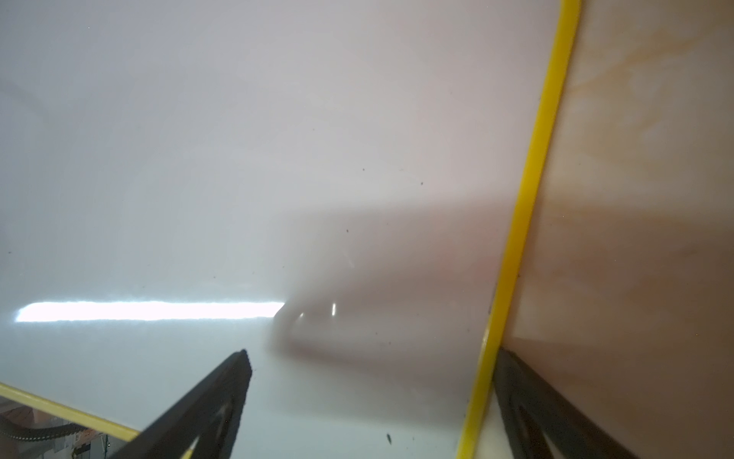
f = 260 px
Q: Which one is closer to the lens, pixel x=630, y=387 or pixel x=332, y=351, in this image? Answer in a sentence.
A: Pixel x=630, y=387 is closest.
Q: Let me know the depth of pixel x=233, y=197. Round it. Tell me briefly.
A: Around 11 cm.
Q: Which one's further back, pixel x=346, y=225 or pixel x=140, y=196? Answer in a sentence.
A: Pixel x=140, y=196 is the more distant one.
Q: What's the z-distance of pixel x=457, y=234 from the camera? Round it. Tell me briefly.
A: 10 cm, roughly.
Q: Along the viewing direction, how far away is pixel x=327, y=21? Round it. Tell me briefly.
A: Approximately 10 cm.
